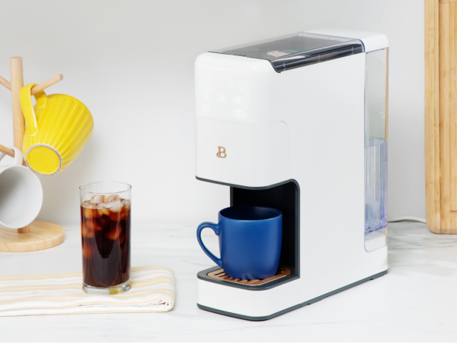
(1) Camera-to-coffee maker lid seen at [296, 49] range?
A) 1.35 meters
B) 0.55 meters
C) 0.86 meters
Solution: A
(2) Tell me how far into the scene the blue mug seen at [247, 241] sits, measured from the camera.
A) 1.34 meters
B) 4.54 meters
C) 2.46 meters
D) 0.73 meters
Solution: A
(3) Quick one: depth of point [107, 257]?
A) 0.65 meters
B) 1.38 meters
Solution: B
(4) Which sits closer to the camera, the coffee maker drip tray or the ribbed yellow mug seen at [53, 130], in this frame?
A) the coffee maker drip tray
B) the ribbed yellow mug
Solution: A
(5) How much distance lies between the coffee maker seen at [298, 160] and the blue mug seen at [247, 241], point to point?
A) 0.03 meters
B) 0.12 meters
C) 0.01 meters
D) 0.06 meters
Solution: B
(6) Estimate the true distance between the ribbed yellow mug seen at [53, 130] and the coffee maker lid seen at [296, 49].
A) 0.42 meters
B) 0.19 meters
Solution: A
